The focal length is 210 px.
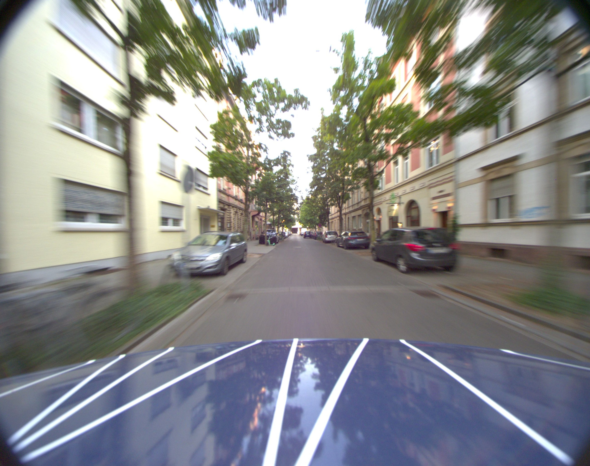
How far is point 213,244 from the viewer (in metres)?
9.30

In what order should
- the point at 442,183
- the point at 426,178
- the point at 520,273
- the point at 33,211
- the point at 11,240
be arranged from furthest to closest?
the point at 426,178
the point at 442,183
the point at 520,273
the point at 33,211
the point at 11,240

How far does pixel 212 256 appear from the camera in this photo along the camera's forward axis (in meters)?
6.74

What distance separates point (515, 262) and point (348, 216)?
2539cm

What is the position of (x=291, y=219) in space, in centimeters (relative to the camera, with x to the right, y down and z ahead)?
(-94, -343, 4621)

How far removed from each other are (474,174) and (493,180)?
39.3 inches

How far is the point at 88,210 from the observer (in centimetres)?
676

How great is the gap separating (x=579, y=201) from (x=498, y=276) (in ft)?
10.4

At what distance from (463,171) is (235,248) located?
37.4 ft

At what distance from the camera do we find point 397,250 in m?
7.22

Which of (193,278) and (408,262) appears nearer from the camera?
(193,278)

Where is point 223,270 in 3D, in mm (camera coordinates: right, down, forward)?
(-2388, 1140, 6793)

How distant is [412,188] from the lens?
14506 millimetres

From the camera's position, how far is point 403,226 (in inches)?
633

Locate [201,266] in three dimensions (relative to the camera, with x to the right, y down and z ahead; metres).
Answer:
(-2.91, 0.95, 6.34)

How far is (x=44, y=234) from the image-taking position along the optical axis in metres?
5.49

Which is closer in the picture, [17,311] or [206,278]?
[17,311]

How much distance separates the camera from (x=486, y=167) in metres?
9.00

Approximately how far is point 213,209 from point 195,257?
10.9 m

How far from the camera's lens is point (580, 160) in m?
6.15

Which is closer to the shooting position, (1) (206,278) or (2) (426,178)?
(1) (206,278)

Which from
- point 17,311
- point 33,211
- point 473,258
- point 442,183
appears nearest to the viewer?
point 17,311

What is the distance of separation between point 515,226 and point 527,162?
231 centimetres
